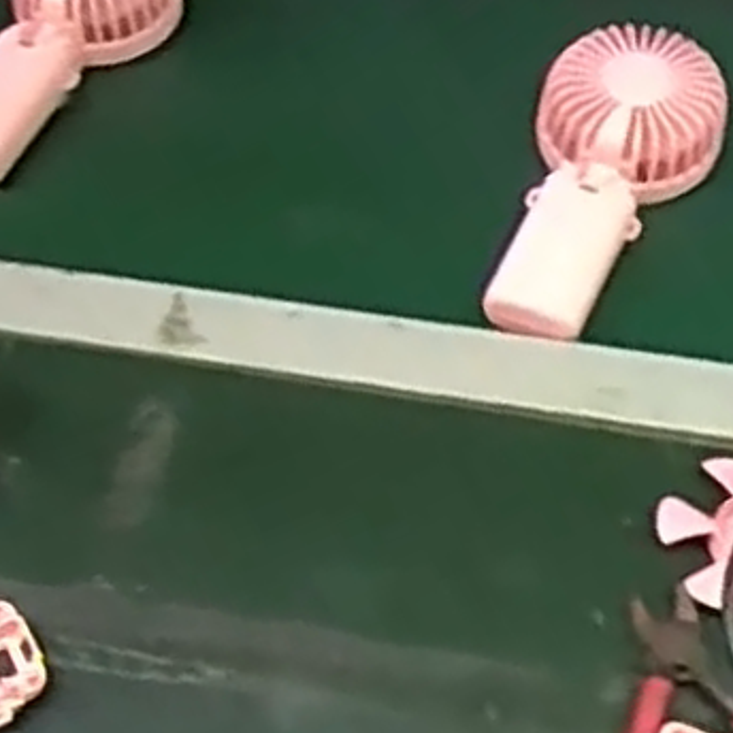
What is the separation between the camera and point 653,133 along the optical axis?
65.9cm

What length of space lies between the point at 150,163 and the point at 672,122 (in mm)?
267

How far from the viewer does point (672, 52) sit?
0.68m

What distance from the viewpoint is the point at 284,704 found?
513 mm

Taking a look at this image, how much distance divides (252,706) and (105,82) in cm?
36.6

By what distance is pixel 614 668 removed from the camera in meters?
0.52

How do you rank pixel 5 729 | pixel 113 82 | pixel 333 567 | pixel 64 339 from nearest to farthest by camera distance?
pixel 5 729 < pixel 333 567 < pixel 64 339 < pixel 113 82

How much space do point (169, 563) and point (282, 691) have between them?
0.07 m

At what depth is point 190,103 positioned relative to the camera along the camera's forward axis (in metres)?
0.74

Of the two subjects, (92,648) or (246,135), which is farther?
(246,135)

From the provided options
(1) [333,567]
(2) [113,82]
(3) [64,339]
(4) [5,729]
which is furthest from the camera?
(2) [113,82]

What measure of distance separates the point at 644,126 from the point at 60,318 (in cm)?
28.3

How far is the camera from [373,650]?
1.719ft

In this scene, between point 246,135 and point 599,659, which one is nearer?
point 599,659

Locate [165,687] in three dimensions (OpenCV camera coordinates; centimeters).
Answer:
(-7.5, 12.0, 51.3)

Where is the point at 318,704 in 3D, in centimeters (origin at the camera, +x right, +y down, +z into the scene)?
(-1.8, 12.6, 51.2)

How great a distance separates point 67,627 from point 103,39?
0.35m

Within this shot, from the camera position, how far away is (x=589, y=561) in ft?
1.78

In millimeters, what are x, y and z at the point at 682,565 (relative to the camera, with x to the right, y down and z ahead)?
(124, 78, 543)

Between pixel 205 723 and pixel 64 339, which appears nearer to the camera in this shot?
pixel 205 723

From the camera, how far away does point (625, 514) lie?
55.7cm

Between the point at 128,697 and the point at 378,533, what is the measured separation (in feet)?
0.38

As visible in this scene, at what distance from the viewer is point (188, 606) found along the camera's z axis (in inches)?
20.96
